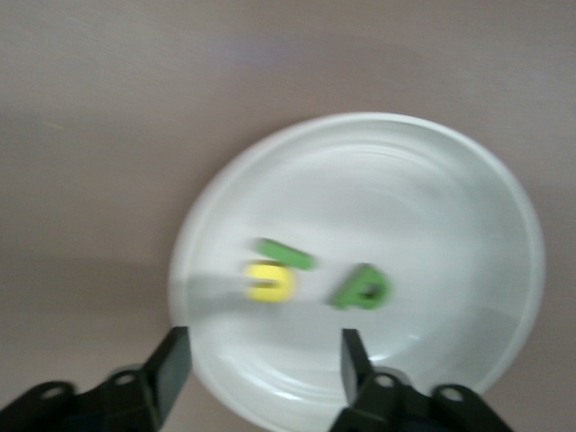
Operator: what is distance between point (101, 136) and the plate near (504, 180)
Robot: Approximately 8.4 inches.
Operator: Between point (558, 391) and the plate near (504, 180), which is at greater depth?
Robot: Point (558, 391).
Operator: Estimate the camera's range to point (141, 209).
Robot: Approximately 7.7 inches.
